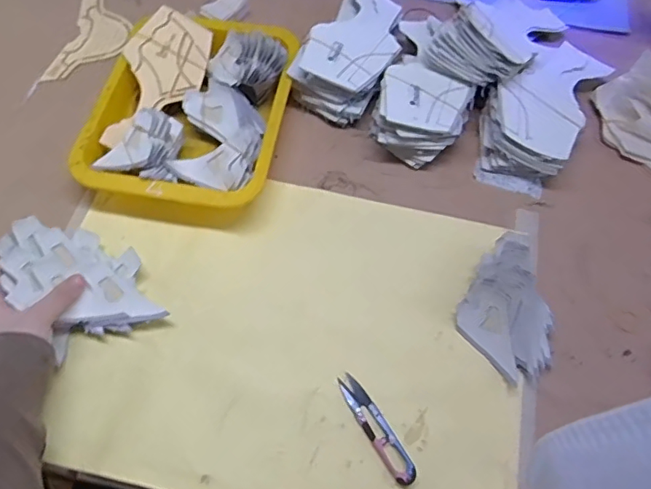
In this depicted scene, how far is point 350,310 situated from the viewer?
507 millimetres

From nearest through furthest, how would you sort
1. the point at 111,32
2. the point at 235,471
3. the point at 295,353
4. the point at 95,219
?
1. the point at 235,471
2. the point at 295,353
3. the point at 95,219
4. the point at 111,32

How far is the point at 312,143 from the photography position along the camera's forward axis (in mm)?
605

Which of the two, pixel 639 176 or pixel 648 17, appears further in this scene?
pixel 648 17

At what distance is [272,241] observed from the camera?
1.748 ft

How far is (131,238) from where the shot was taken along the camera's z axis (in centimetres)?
54.0

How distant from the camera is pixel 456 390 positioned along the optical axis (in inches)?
18.68

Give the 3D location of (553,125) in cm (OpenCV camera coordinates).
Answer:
(24.2, -12.6, 58.5)

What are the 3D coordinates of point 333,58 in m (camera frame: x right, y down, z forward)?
(0.008, -0.205, 0.605)

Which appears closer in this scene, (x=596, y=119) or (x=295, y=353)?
(x=295, y=353)

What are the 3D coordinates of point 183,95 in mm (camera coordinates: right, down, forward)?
(-155, -163, 593)

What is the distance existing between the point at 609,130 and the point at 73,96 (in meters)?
0.622

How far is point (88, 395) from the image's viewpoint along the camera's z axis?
0.454 metres

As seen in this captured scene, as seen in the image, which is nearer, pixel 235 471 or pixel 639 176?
pixel 235 471

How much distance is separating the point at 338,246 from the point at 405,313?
9.3 cm

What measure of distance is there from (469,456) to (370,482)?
0.279ft

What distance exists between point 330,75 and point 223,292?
0.262 m

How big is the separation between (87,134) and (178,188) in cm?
12.2

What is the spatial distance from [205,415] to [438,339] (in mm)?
216

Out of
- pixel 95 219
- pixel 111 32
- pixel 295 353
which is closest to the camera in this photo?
pixel 295 353

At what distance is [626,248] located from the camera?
555 millimetres

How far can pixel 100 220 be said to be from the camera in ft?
1.793

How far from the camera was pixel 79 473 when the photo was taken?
16.85 inches
